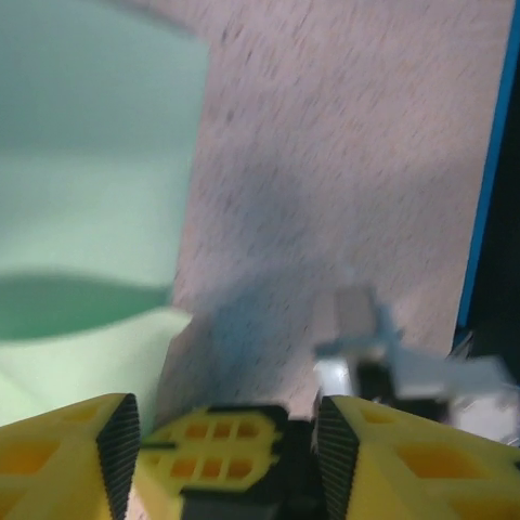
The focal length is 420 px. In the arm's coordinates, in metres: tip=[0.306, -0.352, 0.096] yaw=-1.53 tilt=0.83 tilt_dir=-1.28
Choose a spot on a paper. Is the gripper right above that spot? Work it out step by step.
Paper: pixel (38, 141)
Spot straight below the gripper: (59, 310)
Gap right in the picture ≈ -0.001 m
Gap up in the picture ≈ 0.058 m
Picture right, in the arm's axes = (cos(yaw), sin(yaw)) = (cos(-1.53), sin(-1.53)) = (0.041, -0.999)
Picture up, in the arm's axes = (-sin(yaw), cos(yaw)) = (0.999, 0.041)
Move = gap right × picture right + gap up × picture up = -0.001 × (0.041, -0.999) + 0.058 × (0.999, 0.041) = (0.058, 0.003) m
Goal = tip + move = (0.306, -0.352) + (0.058, 0.003) = (0.364, -0.349) m
Distance to move = √(0.058² + 0.003²) = 0.058 m
Lined up (within 0.02 m)? 0.058 ≥ 0.02, so no
